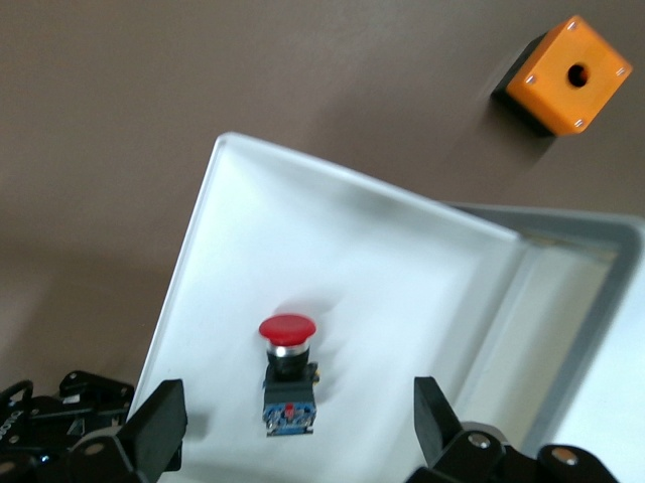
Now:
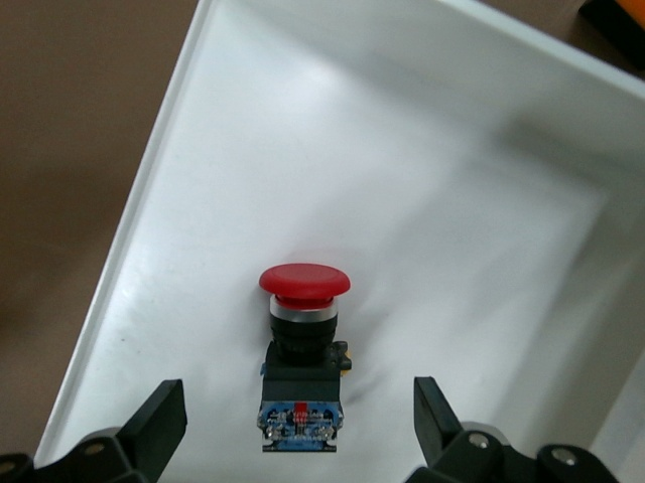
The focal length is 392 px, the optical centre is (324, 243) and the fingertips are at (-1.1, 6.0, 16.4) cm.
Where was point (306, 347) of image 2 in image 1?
[290, 370]
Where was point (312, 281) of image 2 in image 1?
[292, 329]
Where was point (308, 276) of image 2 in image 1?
[289, 326]
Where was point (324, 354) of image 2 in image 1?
[302, 373]
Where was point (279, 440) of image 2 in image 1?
[277, 428]
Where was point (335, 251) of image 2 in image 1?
[308, 304]
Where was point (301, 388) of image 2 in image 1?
[289, 395]
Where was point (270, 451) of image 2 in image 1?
[271, 436]
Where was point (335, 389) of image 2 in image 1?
[310, 394]
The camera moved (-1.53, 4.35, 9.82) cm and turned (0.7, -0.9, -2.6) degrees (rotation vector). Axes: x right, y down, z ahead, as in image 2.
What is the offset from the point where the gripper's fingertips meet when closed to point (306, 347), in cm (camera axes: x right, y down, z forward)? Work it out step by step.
In image 1: (290, 370)
Lens distortion: small
With the camera's turn undone = (290, 370) rotated by (-0.7, 0.9, 2.6) degrees = (290, 374)
Shift in y = 374 - 347 = 27 px
Pixels from centre = 374 - 243 = 131 px
Depth = (focal length * move down - pixels from centre * move ahead) / shift = (392 * 4.35 - 131 * 9.82) / 27 = (1705.2 - 1286.42) / 27 = 418.78 / 27 = 15.5 cm
Right of the camera = (x - centre x) * depth / focal length = (306 - 324) * 15.5 / 392 = -0.7 cm
Down from the camera = (y - centre y) * depth / focal length = (347 - 243) * 15.5 / 392 = 4.1 cm
From the fingertips = (right, down, depth) - fingertips = (-0.7, 4.1, 15.5) - (-1.1, 6.0, 16.4) = (0.4, -1.9, -0.9) cm
Between the fingers? no
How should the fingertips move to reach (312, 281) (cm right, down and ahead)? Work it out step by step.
In image 1: (292, 329)
Lens distortion: small
With the camera's turn undone = (292, 329) rotated by (-0.7, 0.9, 2.6) degrees = (294, 333)
Shift in y = 333 - 281 = 52 px
Pixels from centre = 333 - 243 = 90 px
Depth = (focal length * move down - pixels from centre * move ahead) / shift = (392 * 4.35 - 90 * 9.82) / 52 = (1705.2 - 883.8) / 52 = 821.4 / 52 = 15.8 cm
Right of the camera = (x - centre x) * depth / focal length = (312 - 324) * 15.8 / 392 = -0.5 cm
Down from the camera = (y - centre y) * depth / focal length = (281 - 243) * 15.8 / 392 = 1.5 cm
From the fingertips = (right, down, depth) - fingertips = (-0.5, 1.5, 15.8) - (-1.1, 6.0, 16.4) = (0.6, -4.5, -0.6) cm
Between the fingers? no
